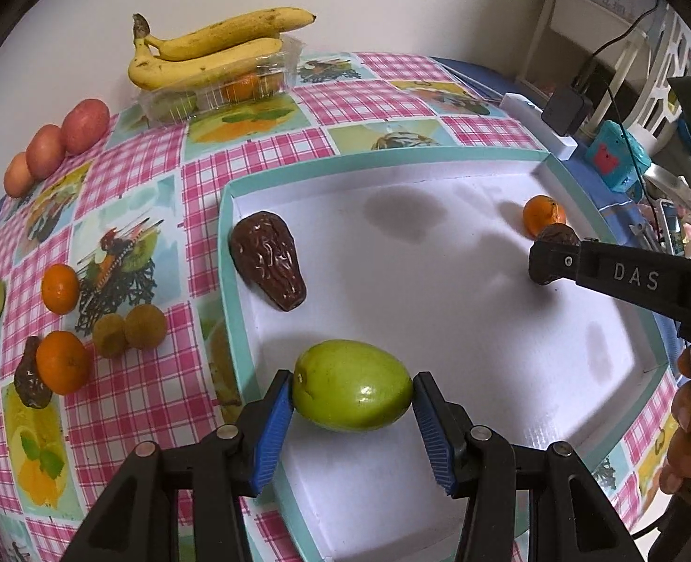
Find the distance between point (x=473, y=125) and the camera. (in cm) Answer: approx. 25.7 cm
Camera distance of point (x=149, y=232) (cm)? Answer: approx. 17.8 cm
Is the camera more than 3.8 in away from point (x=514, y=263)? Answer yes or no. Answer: yes
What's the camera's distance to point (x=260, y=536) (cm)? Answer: approx. 9.7 cm
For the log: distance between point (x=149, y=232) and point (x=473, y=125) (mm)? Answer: approx. 320 mm
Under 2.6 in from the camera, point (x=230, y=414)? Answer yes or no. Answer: no
